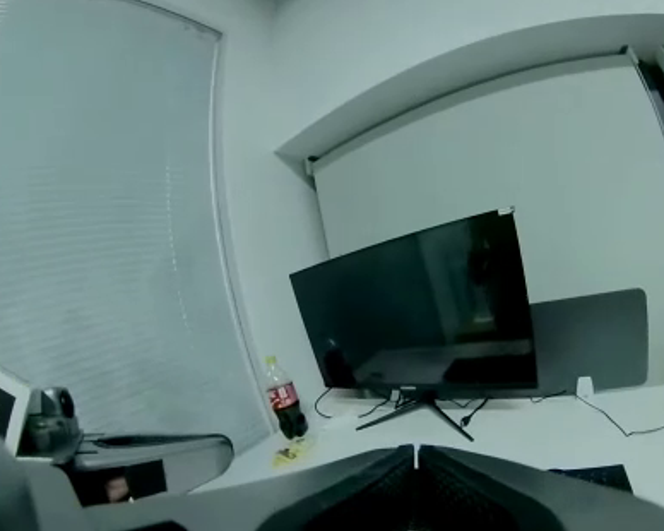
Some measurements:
> What is the depth value of the spot at [404, 417]? Roughly is fine.
61 cm
> Tell me how far into the scene the spot at [519, 155] sits, measured from the camera. Roughly is fine.
65 cm
> Is the distance from the camera to the spot at [331, 420] smaller than the distance from the camera to the spot at [233, 146]?
yes
> camera to the spot at [278, 175] distance pls
Roughly is fine.
115 cm
> Could you figure out which of the spot at [288, 458] and the spot at [300, 113] is farther away?
the spot at [300, 113]
